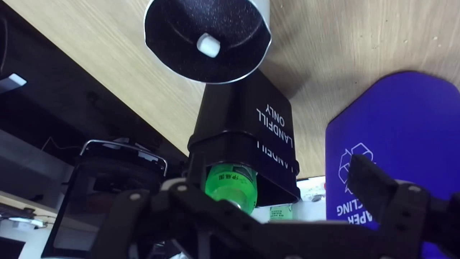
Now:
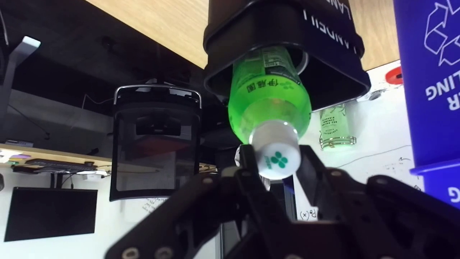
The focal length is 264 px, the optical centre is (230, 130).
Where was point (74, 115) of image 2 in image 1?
[29, 155]
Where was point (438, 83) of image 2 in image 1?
[344, 204]
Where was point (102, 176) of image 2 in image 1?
[35, 227]
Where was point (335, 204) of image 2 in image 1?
on the gripper
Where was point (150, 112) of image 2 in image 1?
[113, 170]
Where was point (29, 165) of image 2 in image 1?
out of view
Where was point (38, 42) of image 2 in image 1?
[24, 81]
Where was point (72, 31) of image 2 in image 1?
[63, 80]
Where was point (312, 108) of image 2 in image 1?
[257, 203]
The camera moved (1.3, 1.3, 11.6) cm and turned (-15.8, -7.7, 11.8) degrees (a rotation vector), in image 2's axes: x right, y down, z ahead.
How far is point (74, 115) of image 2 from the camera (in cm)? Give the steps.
Same point in image 1: (29, 155)
Lens distortion: small
Corrected for the turn = (29, 155) rotated by (15.8, 7.7, -11.8) degrees = (82, 117)
Parallax in x = 82 - 74 = 8 px, too small to triangulate
Depth ≈ 238.4 cm
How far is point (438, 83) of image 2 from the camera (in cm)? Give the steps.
Same point in image 1: (344, 204)
Lens distortion: small
Corrected for the turn = (344, 204) rotated by (15.8, 7.7, -11.8) degrees = (391, 103)
Parallax in x = 391 - 438 = -47 px
Pixels from centre = 391 - 230 = 161 px
Depth = (focal length × move right - pixels from centre × move ahead) / parallax = (264 × 1.3 - 161 × 11.6) / (-47) = (343.2 - 1867.6) / (-47) = -1524.4 / (-47) = 32.4 cm
